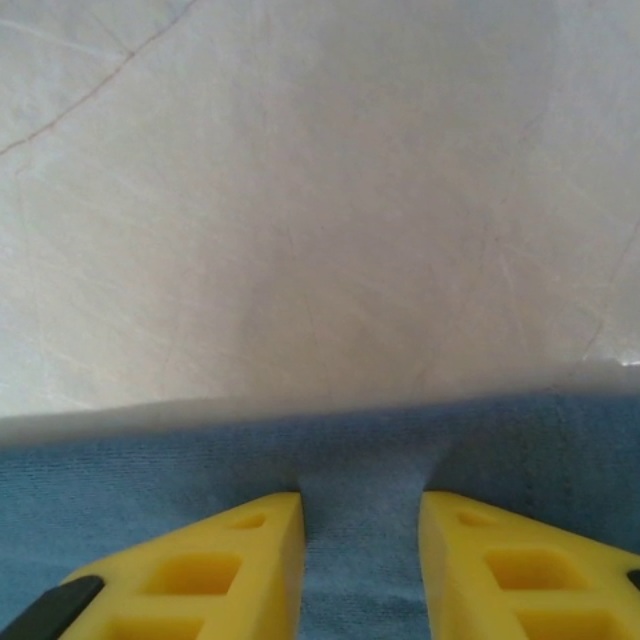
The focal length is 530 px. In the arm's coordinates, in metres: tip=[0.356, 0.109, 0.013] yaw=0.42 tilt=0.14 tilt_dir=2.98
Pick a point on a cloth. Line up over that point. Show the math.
Cloth: pixel (623, 472)
Going straight down, the gripper lands at: (360, 519)
Gap right in the picture ≈ 0.041 m
Gap up in the picture ≈ 0.016 m
Picture right, in the arm's axes = (cos(yaw), sin(yaw)) = (cos(0.42), sin(0.42)) = (0.913, 0.408)
Picture up, in the arm's axes = (-sin(yaw), cos(yaw)) = (-0.408, 0.913)
Move = gap right * picture right + gap up * picture up = 0.041 * (0.913, 0.408) + 0.016 * (-0.408, 0.913) = (0.031, 0.031) m
Goal = tip + move = (0.356, 0.109) + (0.031, 0.031) = (0.387, 0.140) m
Distance to move = sqrt(0.031^2 + 0.031^2) = 0.044 m
Lined up to begin with (within 0.02 m)? 0.044 >= 0.02, so no
